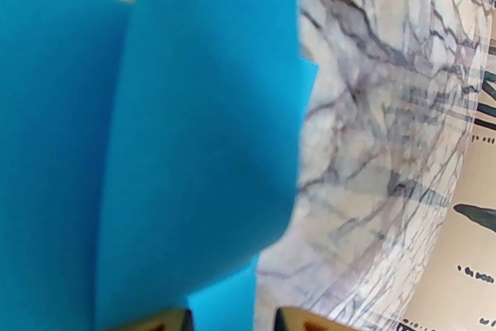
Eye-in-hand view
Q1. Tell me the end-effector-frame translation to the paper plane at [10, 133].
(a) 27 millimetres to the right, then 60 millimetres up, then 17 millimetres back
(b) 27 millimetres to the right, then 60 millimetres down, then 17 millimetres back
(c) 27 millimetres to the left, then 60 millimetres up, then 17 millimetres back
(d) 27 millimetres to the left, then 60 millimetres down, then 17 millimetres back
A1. (c) 27 millimetres to the left, then 60 millimetres up, then 17 millimetres back

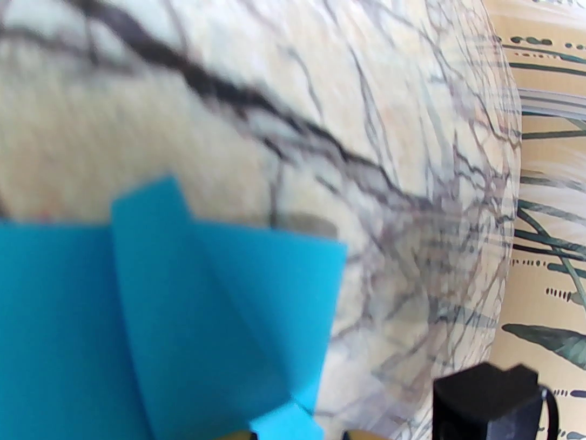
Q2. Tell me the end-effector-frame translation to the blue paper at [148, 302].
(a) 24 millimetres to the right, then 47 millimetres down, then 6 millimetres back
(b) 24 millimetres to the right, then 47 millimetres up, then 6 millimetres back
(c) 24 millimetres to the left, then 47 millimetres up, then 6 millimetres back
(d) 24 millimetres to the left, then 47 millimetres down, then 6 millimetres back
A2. (c) 24 millimetres to the left, then 47 millimetres up, then 6 millimetres back

